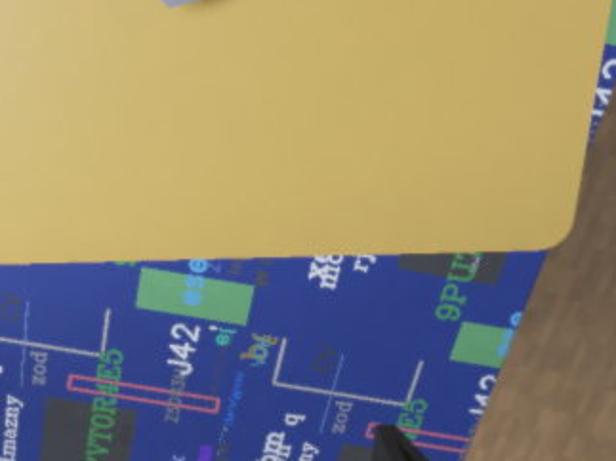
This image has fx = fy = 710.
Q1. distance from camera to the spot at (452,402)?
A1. around 42.5cm

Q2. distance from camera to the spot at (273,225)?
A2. around 37.1cm

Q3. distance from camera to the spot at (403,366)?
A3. around 41.3cm

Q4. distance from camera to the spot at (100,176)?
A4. around 35.2cm

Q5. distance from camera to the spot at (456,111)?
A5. around 35.8cm

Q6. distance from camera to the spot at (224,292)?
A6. around 38.4cm

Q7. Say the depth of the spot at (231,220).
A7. around 36.8cm

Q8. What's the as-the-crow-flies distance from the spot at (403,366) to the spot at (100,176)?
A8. around 20.1cm

